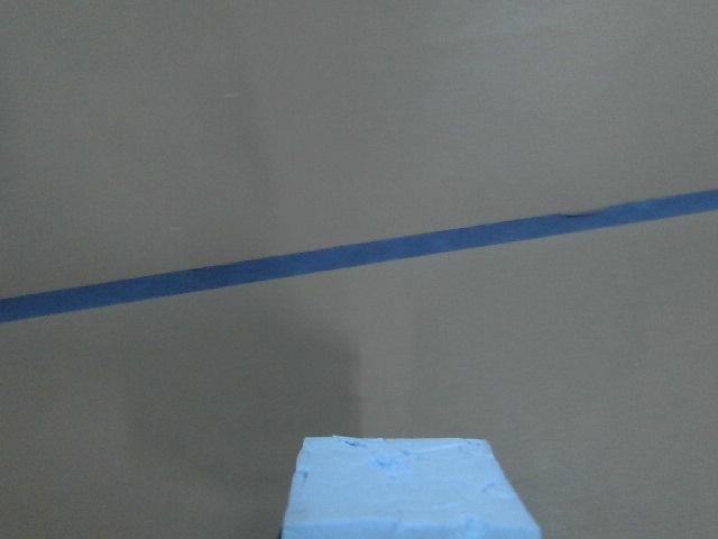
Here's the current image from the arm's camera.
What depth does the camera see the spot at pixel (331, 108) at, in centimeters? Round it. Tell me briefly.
The depth of the spot at pixel (331, 108) is 21 cm.

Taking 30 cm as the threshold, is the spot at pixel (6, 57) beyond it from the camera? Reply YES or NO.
NO

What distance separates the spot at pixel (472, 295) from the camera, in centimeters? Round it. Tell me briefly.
The spot at pixel (472, 295) lies at roughly 21 cm from the camera.

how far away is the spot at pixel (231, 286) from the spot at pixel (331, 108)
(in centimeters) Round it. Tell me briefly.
Straight-line distance, the spot at pixel (331, 108) to the spot at pixel (231, 286): 8 cm.

